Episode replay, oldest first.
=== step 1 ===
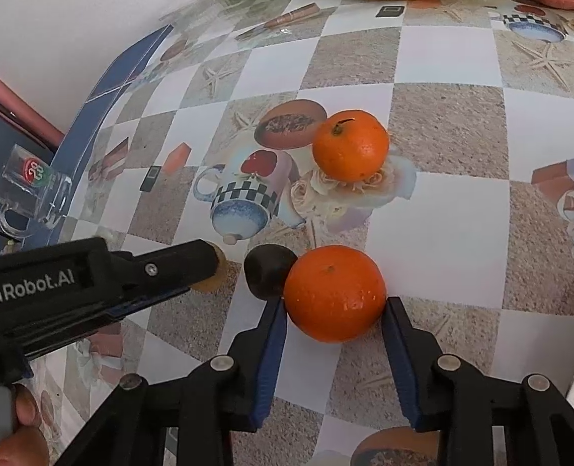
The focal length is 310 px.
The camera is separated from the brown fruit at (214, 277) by 15.0cm.
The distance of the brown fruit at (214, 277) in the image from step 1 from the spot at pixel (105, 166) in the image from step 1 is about 25.7cm.
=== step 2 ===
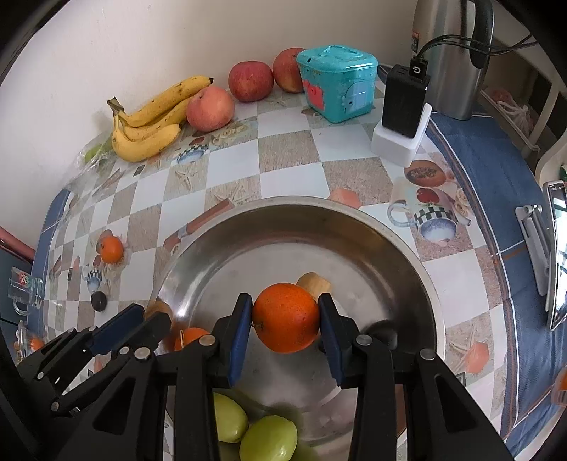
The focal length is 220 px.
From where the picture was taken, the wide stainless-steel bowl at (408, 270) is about 13.4cm away.
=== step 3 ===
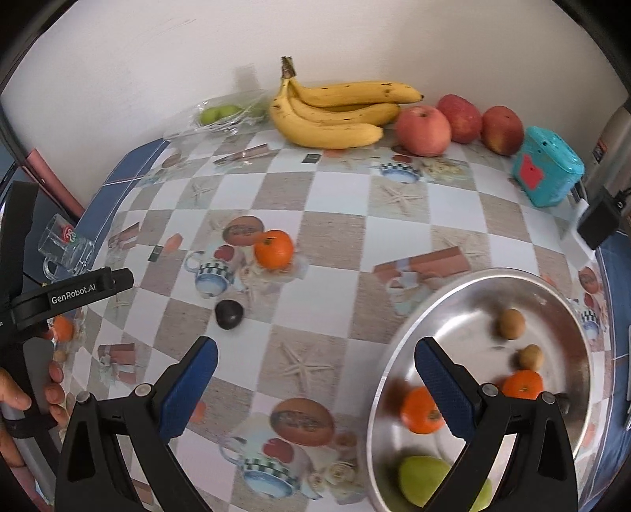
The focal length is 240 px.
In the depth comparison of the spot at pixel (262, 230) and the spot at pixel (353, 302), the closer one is the spot at pixel (353, 302).
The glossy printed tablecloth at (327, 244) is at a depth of 23.2cm.
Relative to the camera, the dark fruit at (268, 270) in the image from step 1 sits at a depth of 14.0cm.
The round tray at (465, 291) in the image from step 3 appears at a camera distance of 15.9cm.
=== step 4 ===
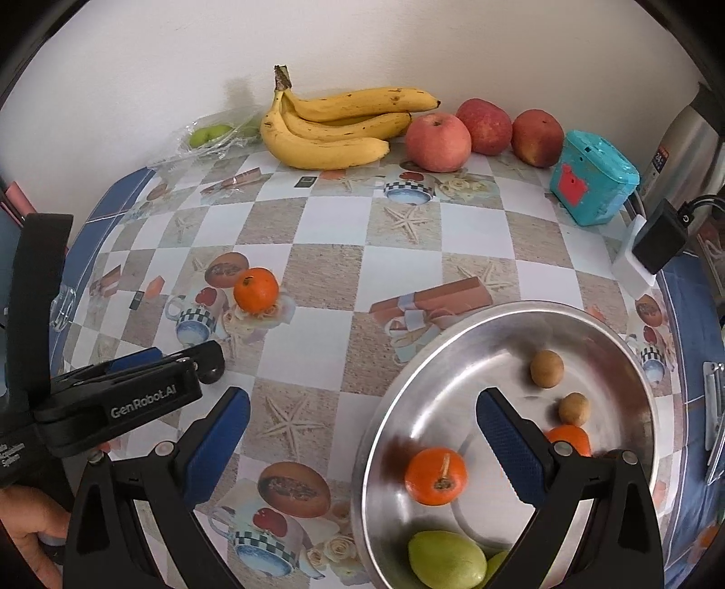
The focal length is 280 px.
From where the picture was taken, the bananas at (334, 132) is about 28.3cm away.
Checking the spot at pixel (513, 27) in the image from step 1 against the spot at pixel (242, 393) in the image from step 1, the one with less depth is the spot at pixel (242, 393) in the image from step 1.
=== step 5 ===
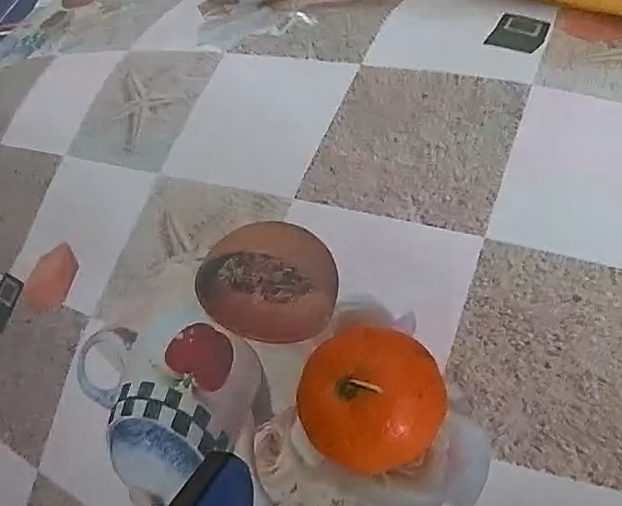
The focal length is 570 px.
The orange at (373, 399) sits 12.4cm from the camera.
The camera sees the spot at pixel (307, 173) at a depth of 19.6cm.
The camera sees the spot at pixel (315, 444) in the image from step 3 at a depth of 15.4cm.
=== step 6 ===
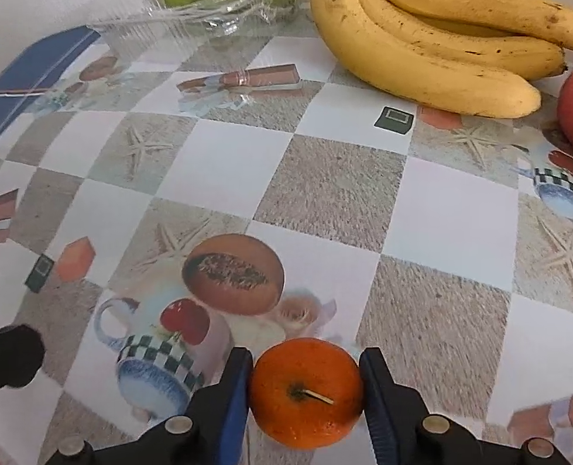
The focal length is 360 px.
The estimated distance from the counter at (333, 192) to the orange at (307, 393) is 11.4cm.
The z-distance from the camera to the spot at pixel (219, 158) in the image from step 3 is 34.2cm.
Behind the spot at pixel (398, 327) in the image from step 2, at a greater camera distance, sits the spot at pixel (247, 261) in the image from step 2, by 5.9cm.
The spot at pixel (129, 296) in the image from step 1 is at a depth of 9.8cm.
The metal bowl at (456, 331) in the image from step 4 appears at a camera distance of 16.0cm.
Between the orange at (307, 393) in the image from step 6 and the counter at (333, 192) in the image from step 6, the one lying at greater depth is the counter.
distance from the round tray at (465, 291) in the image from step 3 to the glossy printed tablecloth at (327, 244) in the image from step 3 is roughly 13.3cm
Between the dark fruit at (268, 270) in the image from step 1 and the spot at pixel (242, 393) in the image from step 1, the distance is 7.4cm.
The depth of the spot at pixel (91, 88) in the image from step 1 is 71.5cm.
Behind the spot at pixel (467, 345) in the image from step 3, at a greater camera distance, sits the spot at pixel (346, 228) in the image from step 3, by 7.0cm.
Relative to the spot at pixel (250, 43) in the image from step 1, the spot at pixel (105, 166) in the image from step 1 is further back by 5.5cm.
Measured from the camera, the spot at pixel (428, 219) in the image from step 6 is 16.8cm away.
